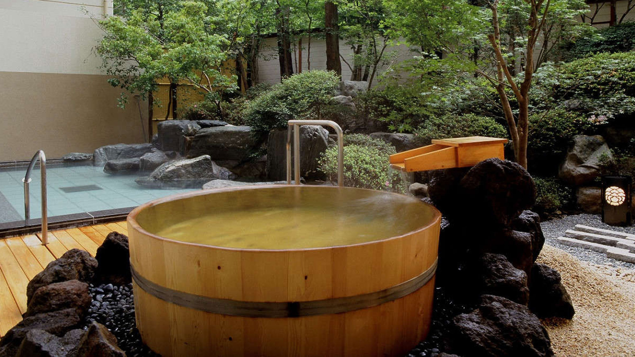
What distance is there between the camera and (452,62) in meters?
4.43

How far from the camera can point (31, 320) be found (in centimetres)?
201

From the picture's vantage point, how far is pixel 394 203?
2.67 metres

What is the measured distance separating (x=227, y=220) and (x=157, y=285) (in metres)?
0.81

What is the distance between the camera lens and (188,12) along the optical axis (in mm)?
9398

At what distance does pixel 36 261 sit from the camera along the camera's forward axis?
3.12m

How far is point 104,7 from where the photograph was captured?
9453 mm

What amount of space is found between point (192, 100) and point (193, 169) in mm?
3574

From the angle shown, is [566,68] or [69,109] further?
[69,109]

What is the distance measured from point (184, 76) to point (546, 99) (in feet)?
21.8

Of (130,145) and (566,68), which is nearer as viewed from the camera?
(566,68)

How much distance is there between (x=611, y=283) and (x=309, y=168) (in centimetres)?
410

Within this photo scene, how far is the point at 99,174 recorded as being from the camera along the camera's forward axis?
25.4ft

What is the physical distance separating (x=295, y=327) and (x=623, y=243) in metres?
3.56

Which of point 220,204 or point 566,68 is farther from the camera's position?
point 566,68

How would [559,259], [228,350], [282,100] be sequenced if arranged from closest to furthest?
[228,350] → [559,259] → [282,100]

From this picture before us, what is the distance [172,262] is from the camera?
1.79m

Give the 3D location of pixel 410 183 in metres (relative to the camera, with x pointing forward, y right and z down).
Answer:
(5.79, 1.17, 0.06)

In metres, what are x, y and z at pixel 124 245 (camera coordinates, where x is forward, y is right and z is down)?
(2.79, -1.17, 0.40)

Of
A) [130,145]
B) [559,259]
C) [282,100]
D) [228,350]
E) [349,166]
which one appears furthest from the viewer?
[130,145]

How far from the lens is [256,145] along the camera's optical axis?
306 inches

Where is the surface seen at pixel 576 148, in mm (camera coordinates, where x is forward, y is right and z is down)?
(5812, 3261, -380)

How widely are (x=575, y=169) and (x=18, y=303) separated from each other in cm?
585
